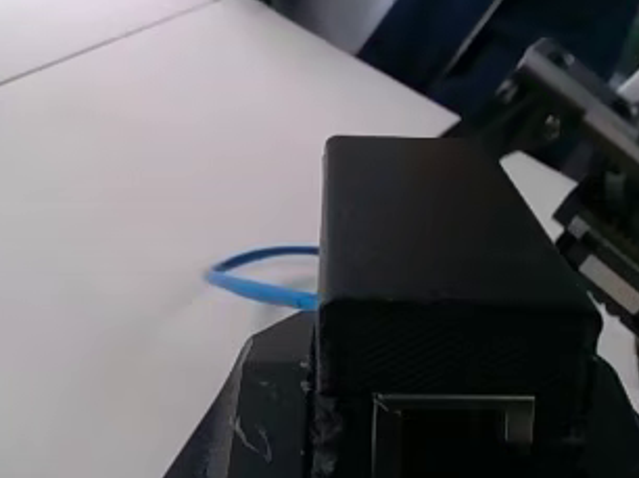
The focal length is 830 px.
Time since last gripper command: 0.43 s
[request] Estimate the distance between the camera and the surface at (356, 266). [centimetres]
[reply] 7.0
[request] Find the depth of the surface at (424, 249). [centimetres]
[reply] 7.4
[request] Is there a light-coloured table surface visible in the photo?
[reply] Yes, a light-coloured table surface is visible.
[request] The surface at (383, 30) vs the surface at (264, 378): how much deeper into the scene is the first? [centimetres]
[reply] 74.4
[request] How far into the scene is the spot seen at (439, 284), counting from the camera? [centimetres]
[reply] 6.7
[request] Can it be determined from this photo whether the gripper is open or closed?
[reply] It cannot be determined with certainty, because the large black part in the foreground blocks a clear view of the gripper's jaws.
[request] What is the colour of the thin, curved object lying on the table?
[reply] The thin, curved object is blue.
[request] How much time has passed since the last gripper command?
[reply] The time since the last gripper command is 0.43 s.
